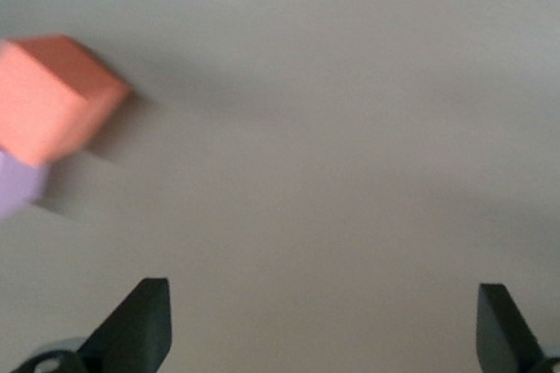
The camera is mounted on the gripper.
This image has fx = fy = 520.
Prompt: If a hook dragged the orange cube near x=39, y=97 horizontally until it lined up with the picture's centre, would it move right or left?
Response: right

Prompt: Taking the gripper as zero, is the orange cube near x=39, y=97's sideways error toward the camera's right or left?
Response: left

